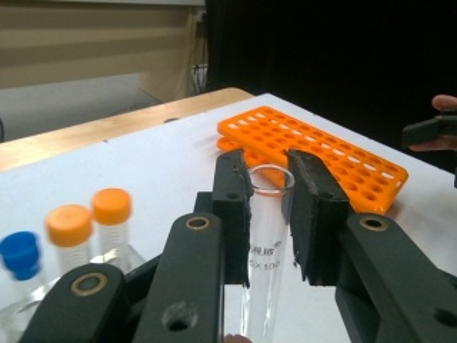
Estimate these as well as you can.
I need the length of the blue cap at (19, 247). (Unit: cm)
Roughly 2.2 cm
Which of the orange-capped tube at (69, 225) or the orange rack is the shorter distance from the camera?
The orange-capped tube
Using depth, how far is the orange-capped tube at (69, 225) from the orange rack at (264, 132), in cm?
Roughly 32.7 cm
